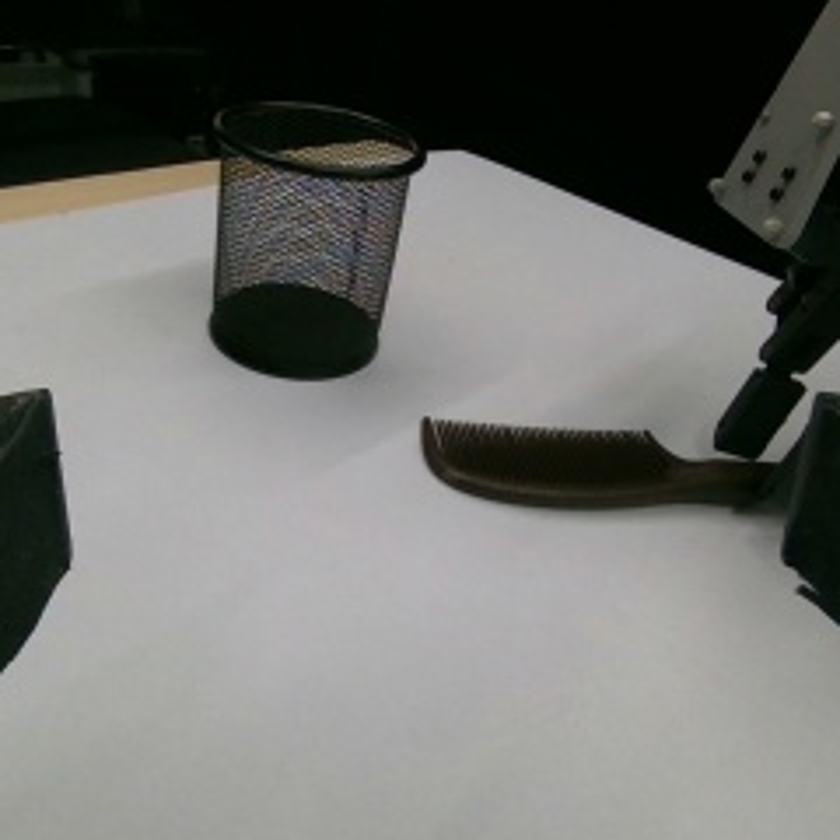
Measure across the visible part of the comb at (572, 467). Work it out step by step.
True size ~ 14.9 cm
Edge pixels: (426, 458), (765, 480)
Size in the image = sqrt((765 - 426)**2 + (480 - 458)**2) = 340 px
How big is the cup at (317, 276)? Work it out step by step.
True size ~ 12.7 cm
Edge pixels: (316, 376), (320, 107)
Size in the image = sqrt((320 - 316)**2 + (376 - 107)**2) = 269 px
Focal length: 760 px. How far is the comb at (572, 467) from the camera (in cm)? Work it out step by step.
Distance = focal length * true size / size in the image = 760 * 14.9 / 340 = 33.3 cm
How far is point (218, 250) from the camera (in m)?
0.336
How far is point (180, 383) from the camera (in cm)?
32.9
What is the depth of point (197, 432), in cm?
30.4
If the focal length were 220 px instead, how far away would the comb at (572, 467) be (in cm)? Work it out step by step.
Distance = focal length * true size / size in the image = 220 * 14.9 / 340 = 9.6 cm
